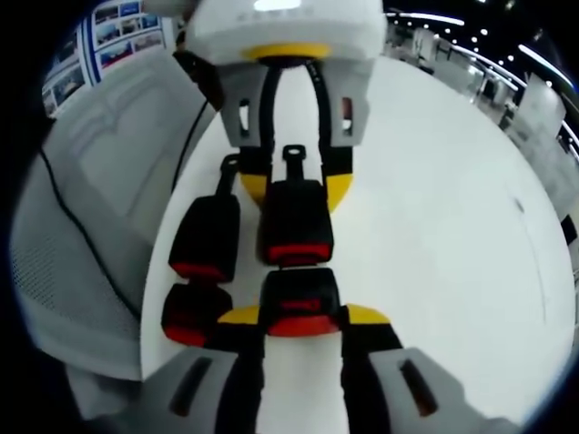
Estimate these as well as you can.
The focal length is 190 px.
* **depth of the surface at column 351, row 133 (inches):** 4.6
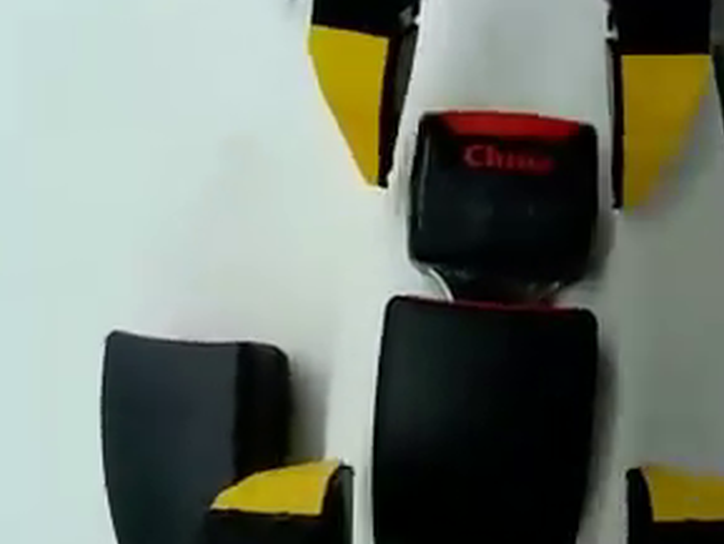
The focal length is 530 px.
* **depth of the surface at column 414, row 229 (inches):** 5.3
